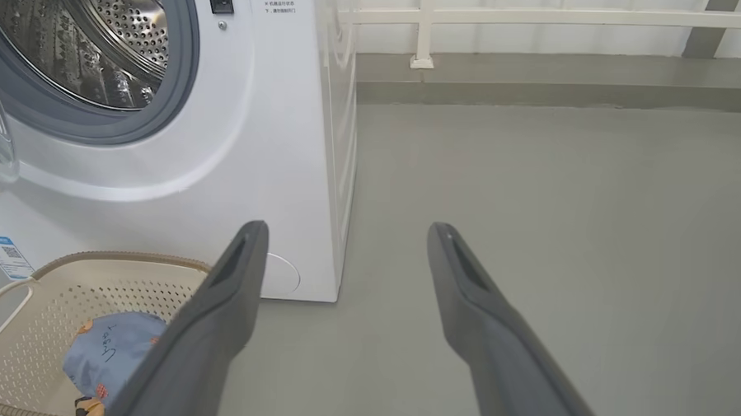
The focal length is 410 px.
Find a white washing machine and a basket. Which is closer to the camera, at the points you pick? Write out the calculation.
White washing machine: pixel (148, 115), depth ≈ 48.7 cm
Basket: pixel (93, 284), depth ≈ 61.8 cm
Comparison: 48.7 < 61.8
Closer to the camera: white washing machine
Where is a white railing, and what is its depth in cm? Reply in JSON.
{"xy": [712, 21], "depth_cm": 112.6}
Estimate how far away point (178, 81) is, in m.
0.456
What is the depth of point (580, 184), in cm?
89.4
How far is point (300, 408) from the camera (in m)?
0.541
